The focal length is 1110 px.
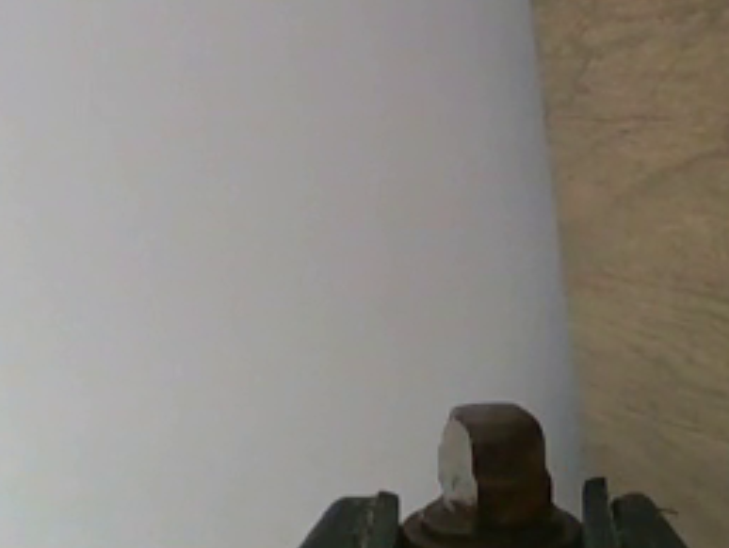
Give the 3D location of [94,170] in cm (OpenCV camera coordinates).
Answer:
(-14.7, -5.8, 62.1)

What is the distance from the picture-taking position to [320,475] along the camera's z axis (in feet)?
2.155

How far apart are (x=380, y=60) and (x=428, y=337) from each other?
0.547ft

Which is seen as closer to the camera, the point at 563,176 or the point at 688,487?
the point at 688,487

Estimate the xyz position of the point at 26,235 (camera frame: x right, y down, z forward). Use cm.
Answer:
(-18.1, -2.2, 61.7)

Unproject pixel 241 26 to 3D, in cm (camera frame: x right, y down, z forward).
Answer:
(-7.0, -14.2, 63.0)

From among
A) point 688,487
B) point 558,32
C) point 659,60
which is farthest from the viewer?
point 558,32

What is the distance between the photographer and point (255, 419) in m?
0.647

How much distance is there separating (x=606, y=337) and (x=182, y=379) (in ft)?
0.780

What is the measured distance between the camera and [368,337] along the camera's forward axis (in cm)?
65.6

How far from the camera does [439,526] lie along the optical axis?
97mm

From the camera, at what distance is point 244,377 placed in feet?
2.115

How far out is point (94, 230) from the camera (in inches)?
24.54

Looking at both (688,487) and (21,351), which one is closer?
(688,487)

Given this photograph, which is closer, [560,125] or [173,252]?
[560,125]

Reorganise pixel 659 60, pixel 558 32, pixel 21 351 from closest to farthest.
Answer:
pixel 659 60 < pixel 558 32 < pixel 21 351

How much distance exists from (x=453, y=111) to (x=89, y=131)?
209 millimetres

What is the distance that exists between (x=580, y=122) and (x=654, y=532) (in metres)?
0.494

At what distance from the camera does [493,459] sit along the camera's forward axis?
0.313 feet

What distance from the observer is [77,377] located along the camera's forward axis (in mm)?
628

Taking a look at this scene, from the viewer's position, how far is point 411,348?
0.662 metres

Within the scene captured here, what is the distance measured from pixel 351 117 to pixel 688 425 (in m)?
0.269

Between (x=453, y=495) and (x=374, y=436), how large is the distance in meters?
0.567
